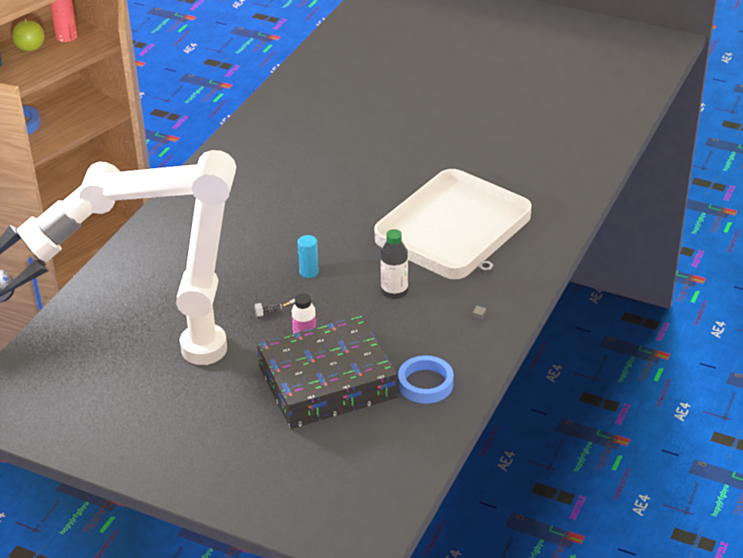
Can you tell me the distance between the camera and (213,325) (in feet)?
8.844

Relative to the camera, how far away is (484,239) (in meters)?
2.985

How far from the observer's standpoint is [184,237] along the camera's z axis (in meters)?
3.010

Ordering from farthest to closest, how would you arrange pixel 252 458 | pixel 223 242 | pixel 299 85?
pixel 299 85
pixel 223 242
pixel 252 458

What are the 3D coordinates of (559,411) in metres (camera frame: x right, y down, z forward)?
(0.485, 0.341, 3.832)

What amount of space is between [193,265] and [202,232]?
0.080 metres

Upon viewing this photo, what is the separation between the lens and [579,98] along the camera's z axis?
338.3 cm

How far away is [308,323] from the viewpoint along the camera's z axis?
8.947 feet

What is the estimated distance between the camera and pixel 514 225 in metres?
2.986

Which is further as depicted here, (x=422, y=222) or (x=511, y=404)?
(x=511, y=404)

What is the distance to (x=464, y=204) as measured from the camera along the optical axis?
3.076 m

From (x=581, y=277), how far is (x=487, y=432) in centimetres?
65.5

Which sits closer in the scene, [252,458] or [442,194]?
[252,458]

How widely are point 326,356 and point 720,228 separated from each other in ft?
6.934

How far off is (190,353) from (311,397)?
275 mm

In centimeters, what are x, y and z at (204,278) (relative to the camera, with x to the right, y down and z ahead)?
(-29.3, -0.1, 260.6)

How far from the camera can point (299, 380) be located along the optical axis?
259.3 cm

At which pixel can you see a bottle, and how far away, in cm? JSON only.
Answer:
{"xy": [303, 313], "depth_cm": 271.4}
